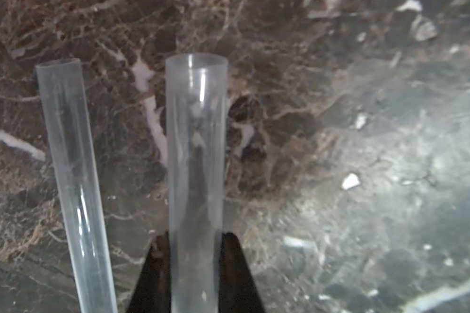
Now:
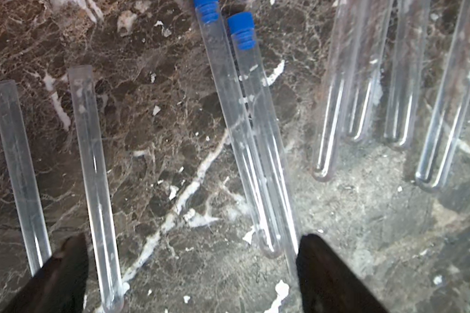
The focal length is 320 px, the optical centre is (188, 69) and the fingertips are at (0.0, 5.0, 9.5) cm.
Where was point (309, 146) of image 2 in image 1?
out of view
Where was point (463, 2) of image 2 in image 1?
out of view
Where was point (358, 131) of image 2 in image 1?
out of view
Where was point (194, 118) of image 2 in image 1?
[432, 219]
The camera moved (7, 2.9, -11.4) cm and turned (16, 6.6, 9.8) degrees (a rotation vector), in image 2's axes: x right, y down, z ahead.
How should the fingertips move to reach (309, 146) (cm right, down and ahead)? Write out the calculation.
Match in image 1: out of view, so can't triangulate
Depth by eye ≈ 19.8 cm
Right of the camera ≈ 7.5 cm
Down from the camera ≈ 4.5 cm
From the fingertips = (right, down, depth) - fingertips = (7.5, 4.5, 19.8) - (0.0, 5.0, 9.5) = (7.5, -0.5, 10.3) cm
Between the fingers? no
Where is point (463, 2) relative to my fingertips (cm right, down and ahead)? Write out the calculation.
Match in image 1: out of view, so can't triangulate
Depth by eye ≈ 18.8 cm
Right of the camera ≈ 16.3 cm
Down from the camera ≈ -3.7 cm
From the fingertips = (right, down, depth) - fingertips = (16.3, -3.7, 18.8) - (0.0, 5.0, 9.5) = (16.3, -8.7, 9.3) cm
Between the fingers? no
